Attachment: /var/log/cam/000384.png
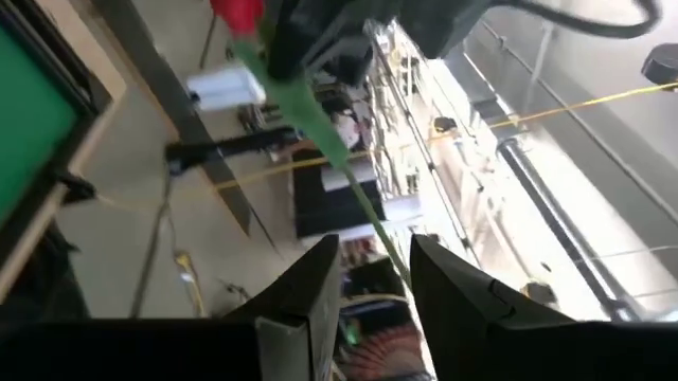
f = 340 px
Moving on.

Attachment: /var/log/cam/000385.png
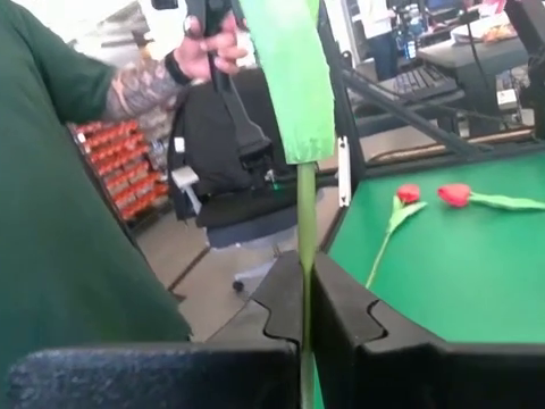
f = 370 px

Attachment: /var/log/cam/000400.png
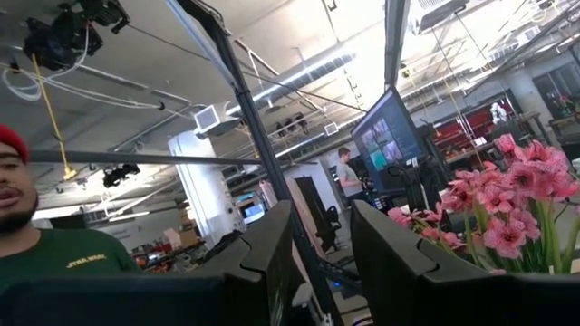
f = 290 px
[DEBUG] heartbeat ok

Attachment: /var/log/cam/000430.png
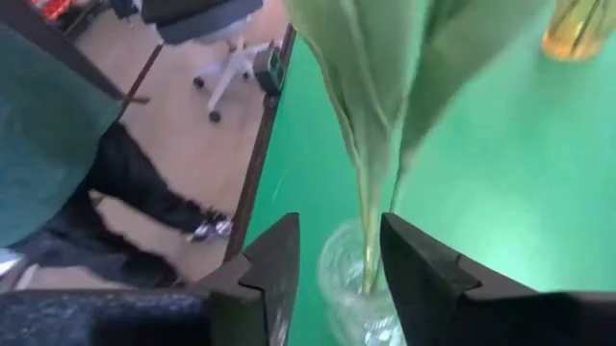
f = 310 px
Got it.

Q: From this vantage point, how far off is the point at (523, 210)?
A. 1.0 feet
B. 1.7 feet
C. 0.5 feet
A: A
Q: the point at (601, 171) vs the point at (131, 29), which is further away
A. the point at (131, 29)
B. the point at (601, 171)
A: A
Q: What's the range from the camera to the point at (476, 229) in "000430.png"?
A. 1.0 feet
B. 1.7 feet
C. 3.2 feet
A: A
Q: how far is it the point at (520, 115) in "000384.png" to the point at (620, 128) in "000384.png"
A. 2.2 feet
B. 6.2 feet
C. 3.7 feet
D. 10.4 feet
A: C
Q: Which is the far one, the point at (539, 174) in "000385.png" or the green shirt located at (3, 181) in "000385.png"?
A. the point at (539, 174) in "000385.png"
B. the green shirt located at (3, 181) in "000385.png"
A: A
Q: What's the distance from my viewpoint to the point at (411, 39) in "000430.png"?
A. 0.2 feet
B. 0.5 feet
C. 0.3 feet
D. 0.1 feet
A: C
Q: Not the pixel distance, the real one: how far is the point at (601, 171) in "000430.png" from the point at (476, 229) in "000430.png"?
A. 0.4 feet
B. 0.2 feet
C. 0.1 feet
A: A
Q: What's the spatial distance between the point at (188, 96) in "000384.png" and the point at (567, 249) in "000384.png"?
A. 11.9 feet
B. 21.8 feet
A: A
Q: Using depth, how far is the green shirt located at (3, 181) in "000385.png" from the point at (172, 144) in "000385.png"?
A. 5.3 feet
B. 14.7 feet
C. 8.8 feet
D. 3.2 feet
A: A
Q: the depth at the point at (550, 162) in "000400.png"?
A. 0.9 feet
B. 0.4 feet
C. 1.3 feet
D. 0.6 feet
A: A
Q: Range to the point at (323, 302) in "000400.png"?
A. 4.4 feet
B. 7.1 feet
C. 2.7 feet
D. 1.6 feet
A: C
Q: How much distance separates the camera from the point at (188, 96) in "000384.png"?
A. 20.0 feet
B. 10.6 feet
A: B
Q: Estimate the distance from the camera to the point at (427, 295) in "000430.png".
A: 0.2 feet
